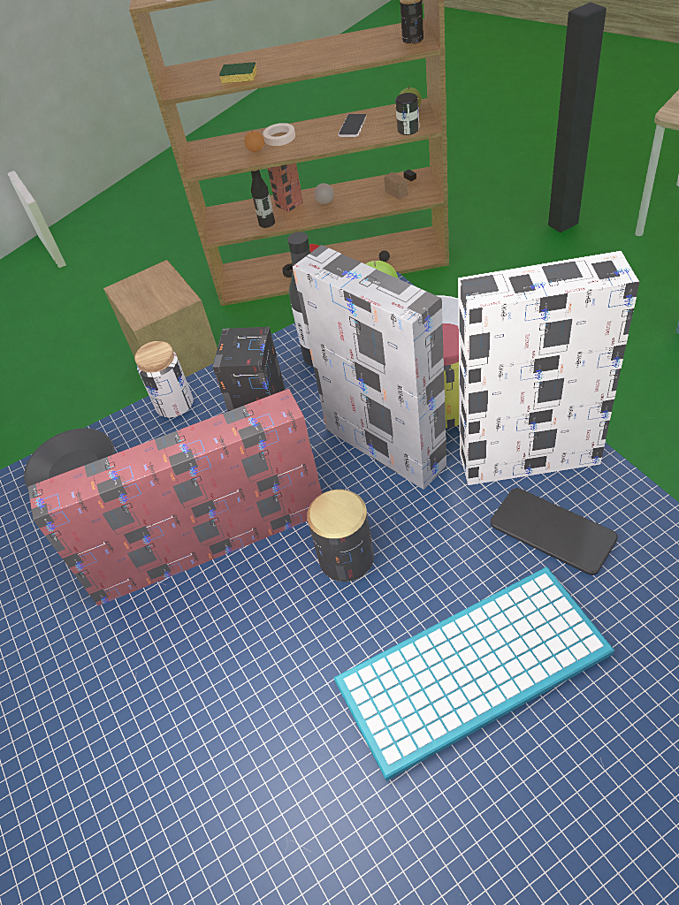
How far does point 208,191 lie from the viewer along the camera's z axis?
3488mm

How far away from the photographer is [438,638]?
0.910 metres

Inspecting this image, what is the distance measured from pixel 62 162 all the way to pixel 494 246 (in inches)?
76.56

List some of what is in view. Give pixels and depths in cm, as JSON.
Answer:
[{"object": "box", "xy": [180, 498], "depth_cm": 93.4}]

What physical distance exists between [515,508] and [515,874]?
441mm

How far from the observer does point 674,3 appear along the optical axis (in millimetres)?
3729

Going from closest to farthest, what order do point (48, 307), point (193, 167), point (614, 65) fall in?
point (193, 167)
point (48, 307)
point (614, 65)

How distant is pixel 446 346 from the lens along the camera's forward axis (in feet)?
3.435

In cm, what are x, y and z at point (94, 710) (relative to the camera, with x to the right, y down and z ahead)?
(-29.8, 31.3, 92.5)

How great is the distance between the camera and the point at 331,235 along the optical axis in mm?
3141

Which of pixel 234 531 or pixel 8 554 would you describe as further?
pixel 8 554

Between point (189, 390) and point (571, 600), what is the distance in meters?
0.667

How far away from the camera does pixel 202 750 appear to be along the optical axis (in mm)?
877

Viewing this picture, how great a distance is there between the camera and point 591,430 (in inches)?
39.65

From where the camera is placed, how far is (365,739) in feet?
2.786

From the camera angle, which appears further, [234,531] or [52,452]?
[52,452]

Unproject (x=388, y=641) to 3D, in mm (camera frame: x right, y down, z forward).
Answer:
(60, 232, 935)

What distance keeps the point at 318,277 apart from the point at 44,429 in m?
1.969
